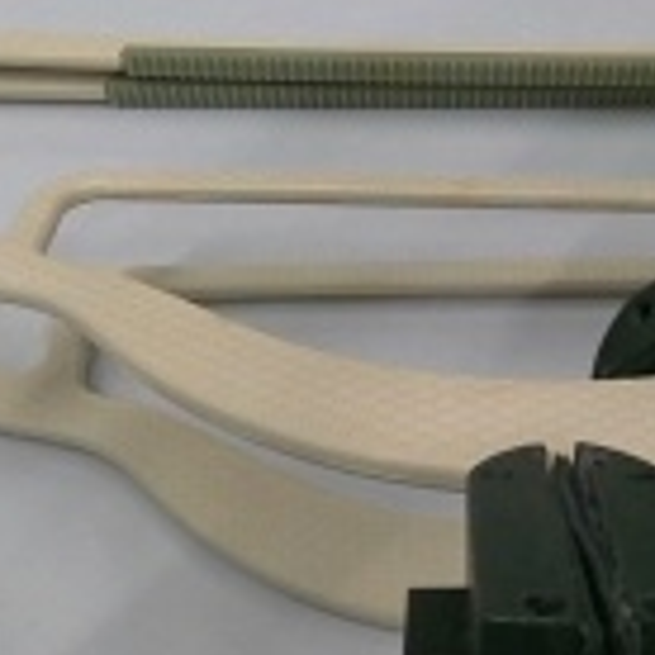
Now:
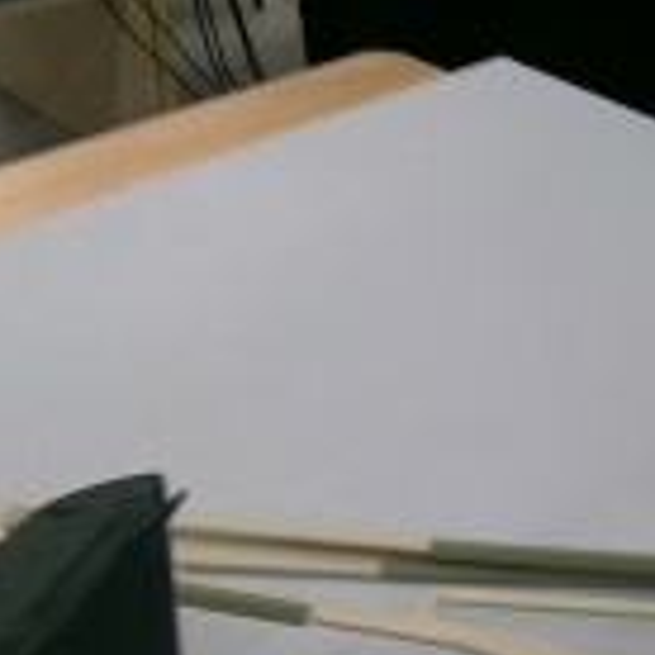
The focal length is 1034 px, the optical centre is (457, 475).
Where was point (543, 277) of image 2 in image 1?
out of view
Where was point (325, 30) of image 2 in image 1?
out of view
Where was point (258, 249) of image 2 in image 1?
out of view
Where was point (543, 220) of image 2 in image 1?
out of view
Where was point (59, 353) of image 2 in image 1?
out of view
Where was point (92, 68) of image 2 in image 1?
out of view
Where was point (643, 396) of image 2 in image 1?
out of view
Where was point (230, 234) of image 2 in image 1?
out of view
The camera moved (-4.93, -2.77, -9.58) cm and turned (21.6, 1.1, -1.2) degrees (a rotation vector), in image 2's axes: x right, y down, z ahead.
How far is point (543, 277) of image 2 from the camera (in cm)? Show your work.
In image 1: out of view, so can't triangulate
Depth by eye ≈ 44.8 cm
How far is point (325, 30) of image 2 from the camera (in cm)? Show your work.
In image 1: out of view, so can't triangulate
Depth by eye ≈ 143.5 cm
